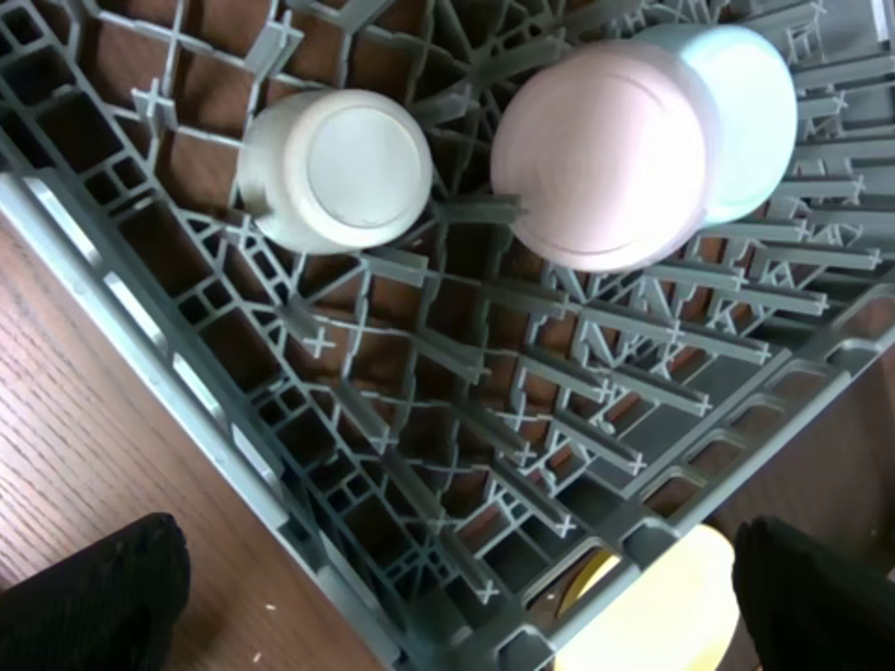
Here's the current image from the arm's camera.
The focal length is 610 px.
### Estimate the left/right move needed to align the gripper with the cup at pixel (x=332, y=168).
left by 4.5cm

### How much does the wrist need to advance for the fingertips to be even with the cup at pixel (x=332, y=168)?
15.8cm

